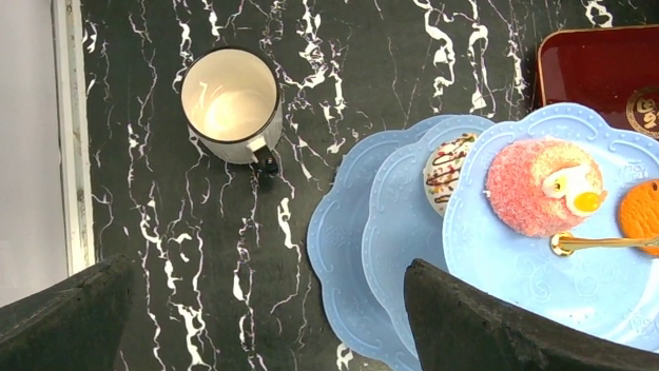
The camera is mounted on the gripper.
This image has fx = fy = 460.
Side of the orange cookie with respect to the end effector: left or right? Reply in plain English. Right.
I need to know whether the pink cake @ (544, 193) is less than 30 centimetres from the hand's fingertips. yes
With 17 centimetres more along my pointing direction, would I still be short of the orange cookie? no
